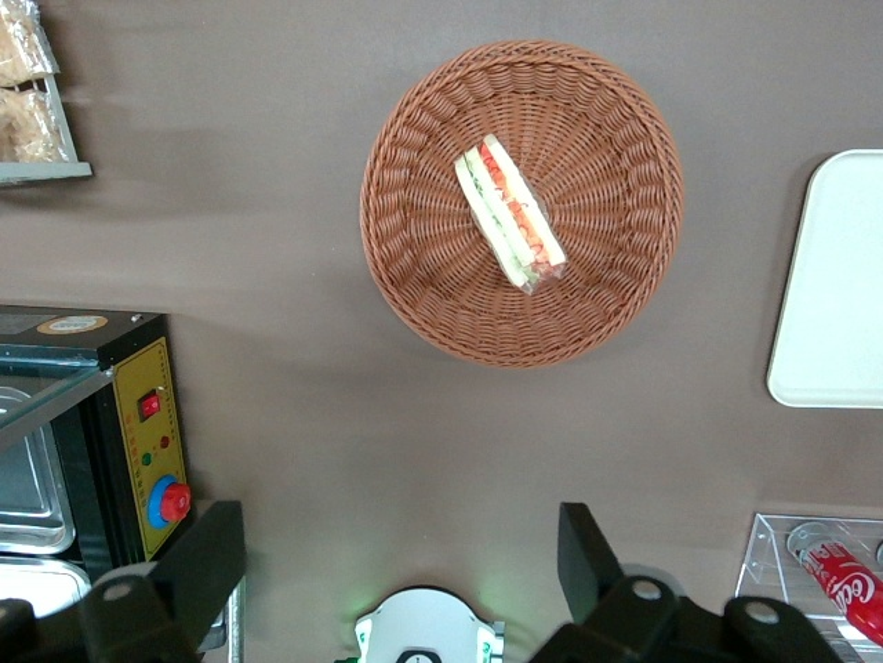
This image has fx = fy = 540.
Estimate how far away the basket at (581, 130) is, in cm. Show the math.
Real size ≈ 28.9 cm
Edge pixels: (522, 42), (522, 366)
Apparent size = 366 - 42 = 324 px
Depth = focal length · real size / apparent size = 540 · 28.9 / 324 = 48.2 cm
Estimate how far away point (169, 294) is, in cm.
59.0
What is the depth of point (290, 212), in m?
0.553
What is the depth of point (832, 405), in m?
0.584
